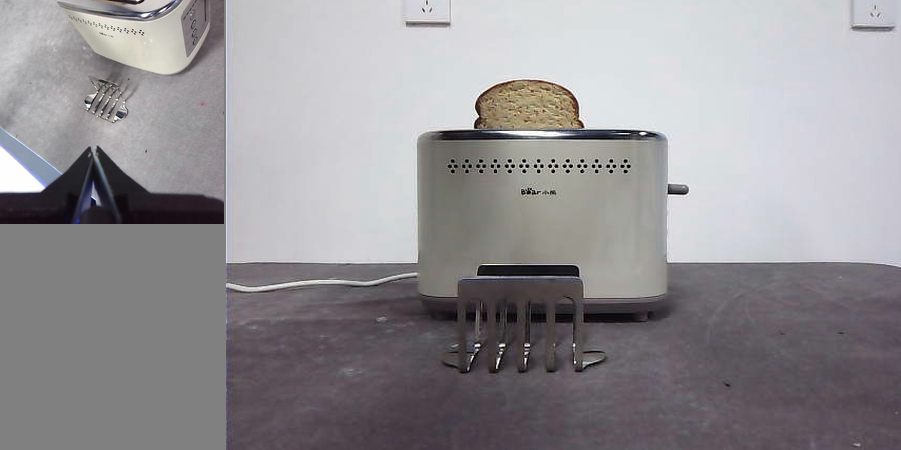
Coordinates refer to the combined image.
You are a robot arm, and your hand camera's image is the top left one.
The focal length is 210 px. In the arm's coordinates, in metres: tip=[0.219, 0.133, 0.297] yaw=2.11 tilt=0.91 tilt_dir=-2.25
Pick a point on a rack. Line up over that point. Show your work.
Rack: at (105, 100)
Where the gripper would land: (161, 199)
Error right in the image: about -0.093 m
Error up in the image: about 0.208 m
Image right, in the arm's axes = (cos(yaw), sin(yaw)) = (cos(2.11), sin(2.11)) = (-0.513, 0.858)
Image up, in the arm's axes = (-sin(yaw), cos(yaw)) = (-0.858, -0.513)
Move = error right * image right + error up * image up = -0.093 * (-0.513, 0.858) + 0.208 * (-0.858, -0.513) = (-0.131, -0.186) m
Target = tip + move = (0.219, 0.133) + (-0.131, -0.186) = (0.088, -0.053) m
Length of the move = sqrt((-0.131)^2 + (-0.186)^2) = 0.228 m
Lined up before the move (within 0.02 m)? 0.228 >= 0.02, so no
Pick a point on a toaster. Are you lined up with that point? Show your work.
Toaster: at (146, 42)
Where the gripper would land: (161, 199)
Error right in the image: about 0.023 m (as if seen from straight overhead; perspective puts the point's pixel left of the landing spot)
Error up in the image: about 0.220 m
Image right, in the arm's axes = (cos(yaw), sin(yaw)) = (cos(2.11), sin(2.11)) = (-0.513, 0.858)
Image up, in the arm's axes = (-sin(yaw), cos(yaw)) = (-0.858, -0.513)
Move = error right * image right + error up * image up = 0.023 * (-0.513, 0.858) + 0.220 * (-0.858, -0.513) = (-0.201, -0.093) m
Target = tip + move = (0.219, 0.133) + (-0.201, -0.093) = (0.018, 0.040) m
Length of the move = sqrt((-0.201)^2 + (-0.093)^2) = 0.221 m
Lined up (within 0.02 m)? 0.221 >= 0.02, so no
